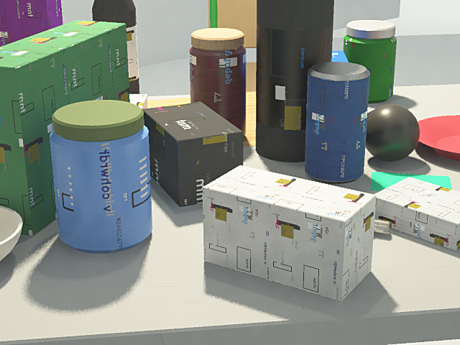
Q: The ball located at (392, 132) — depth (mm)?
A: ~904 millimeters
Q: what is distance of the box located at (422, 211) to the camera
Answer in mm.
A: ~745 millimeters
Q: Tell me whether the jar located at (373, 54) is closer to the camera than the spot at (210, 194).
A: no
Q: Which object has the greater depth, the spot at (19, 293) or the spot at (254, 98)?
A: the spot at (254, 98)
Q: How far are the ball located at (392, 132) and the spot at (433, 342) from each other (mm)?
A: ~1371 millimeters
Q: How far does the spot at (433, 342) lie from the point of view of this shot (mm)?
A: ~2131 millimeters
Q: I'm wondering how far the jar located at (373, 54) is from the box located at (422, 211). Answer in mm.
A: ~436 millimeters
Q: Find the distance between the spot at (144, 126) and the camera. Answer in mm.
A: ~732 millimeters
